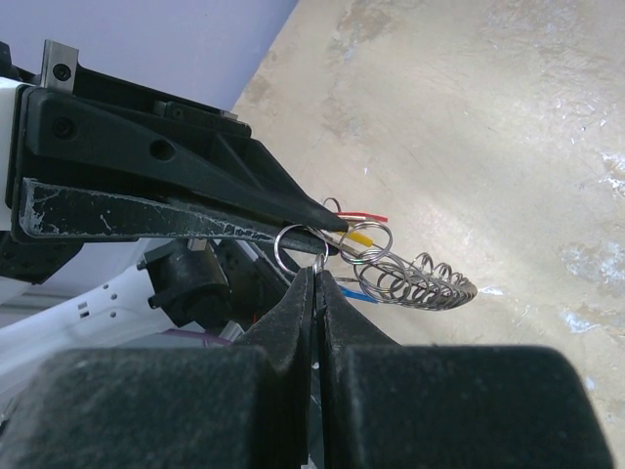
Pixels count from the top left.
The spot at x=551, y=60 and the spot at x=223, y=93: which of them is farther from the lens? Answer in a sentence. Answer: I think the spot at x=223, y=93.
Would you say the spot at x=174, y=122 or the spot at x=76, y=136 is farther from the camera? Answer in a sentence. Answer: The spot at x=174, y=122, it's more distant.
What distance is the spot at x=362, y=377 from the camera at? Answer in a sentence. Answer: It's about 1.4 inches away.
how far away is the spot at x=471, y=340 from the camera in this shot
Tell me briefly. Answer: 14.0 inches, roughly.
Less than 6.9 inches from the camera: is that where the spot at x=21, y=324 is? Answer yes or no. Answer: no
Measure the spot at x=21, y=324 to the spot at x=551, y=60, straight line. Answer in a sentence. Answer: That's roughly 22.2 inches.
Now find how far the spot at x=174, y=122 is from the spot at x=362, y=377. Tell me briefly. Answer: Just about 6.4 inches.
